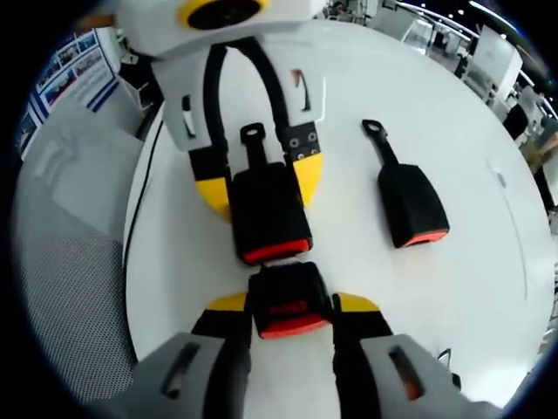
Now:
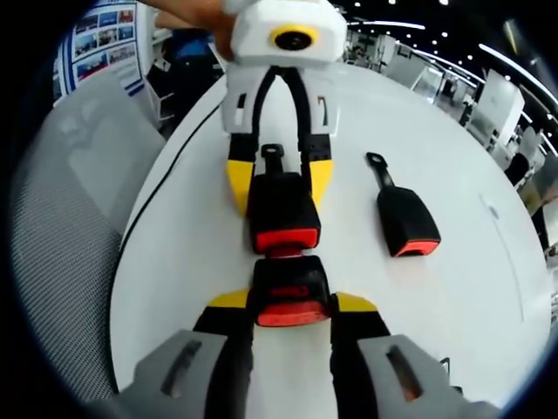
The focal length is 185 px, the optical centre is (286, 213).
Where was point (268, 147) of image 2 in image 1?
[248, 129]
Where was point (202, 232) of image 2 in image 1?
[193, 244]
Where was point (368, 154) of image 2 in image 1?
[364, 122]
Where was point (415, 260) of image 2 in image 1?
[421, 248]
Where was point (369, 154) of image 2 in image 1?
[365, 121]
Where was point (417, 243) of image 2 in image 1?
[424, 236]
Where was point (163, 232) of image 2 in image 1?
[156, 249]
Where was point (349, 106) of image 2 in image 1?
[336, 65]
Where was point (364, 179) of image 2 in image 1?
[362, 151]
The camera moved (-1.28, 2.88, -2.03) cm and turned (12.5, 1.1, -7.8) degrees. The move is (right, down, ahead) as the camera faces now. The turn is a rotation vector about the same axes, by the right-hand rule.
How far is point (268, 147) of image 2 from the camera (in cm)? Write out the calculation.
Match in image 1: (248, 129)
Lens distortion: too large to triangulate
Depth ≈ 23.2 cm
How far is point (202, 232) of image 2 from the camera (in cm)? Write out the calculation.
Match in image 1: (193, 244)
Lens distortion: too large to triangulate
Depth ≈ 15.7 cm
